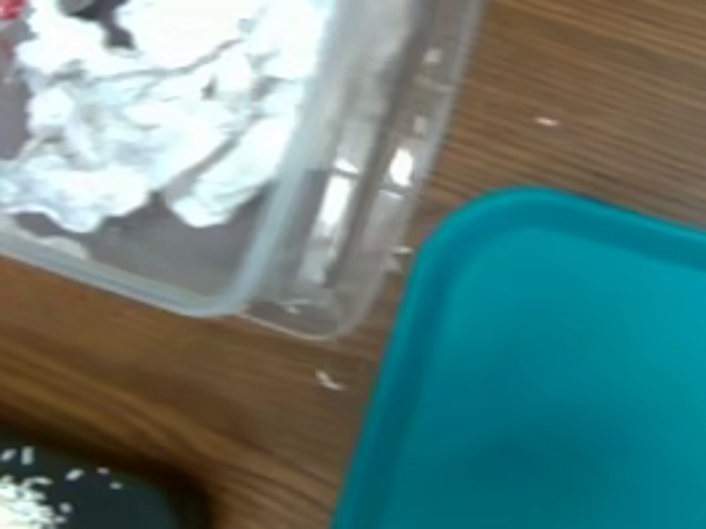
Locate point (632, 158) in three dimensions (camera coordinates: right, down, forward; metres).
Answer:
(0.114, -0.044, 0.344)

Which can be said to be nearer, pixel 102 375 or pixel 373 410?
pixel 373 410

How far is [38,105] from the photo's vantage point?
0.408 m

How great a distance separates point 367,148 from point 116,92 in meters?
0.103

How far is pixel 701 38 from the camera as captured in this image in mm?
340

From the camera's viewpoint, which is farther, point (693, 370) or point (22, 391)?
point (22, 391)

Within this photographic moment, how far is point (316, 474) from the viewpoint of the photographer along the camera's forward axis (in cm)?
37.0

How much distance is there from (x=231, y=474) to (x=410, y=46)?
19.5 centimetres

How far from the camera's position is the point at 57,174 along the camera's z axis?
1.217 ft

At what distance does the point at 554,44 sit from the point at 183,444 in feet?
0.762

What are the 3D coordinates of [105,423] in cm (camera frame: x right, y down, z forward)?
(-10.5, 6.9, 40.0)

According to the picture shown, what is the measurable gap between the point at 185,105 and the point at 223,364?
109 millimetres

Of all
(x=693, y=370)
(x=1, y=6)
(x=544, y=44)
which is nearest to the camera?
(x=693, y=370)

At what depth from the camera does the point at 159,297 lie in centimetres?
28.2

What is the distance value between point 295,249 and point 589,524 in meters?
0.165

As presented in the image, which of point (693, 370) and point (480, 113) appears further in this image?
point (480, 113)

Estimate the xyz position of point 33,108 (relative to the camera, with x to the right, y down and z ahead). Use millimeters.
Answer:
(-136, -68, 410)

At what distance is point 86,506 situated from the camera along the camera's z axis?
0.394 m

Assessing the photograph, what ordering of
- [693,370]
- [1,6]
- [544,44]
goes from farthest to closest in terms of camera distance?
[1,6]
[544,44]
[693,370]

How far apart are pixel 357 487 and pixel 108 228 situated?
0.145 meters

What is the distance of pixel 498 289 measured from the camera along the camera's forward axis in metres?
0.352

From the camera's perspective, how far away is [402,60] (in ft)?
1.193

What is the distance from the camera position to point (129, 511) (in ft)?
1.274
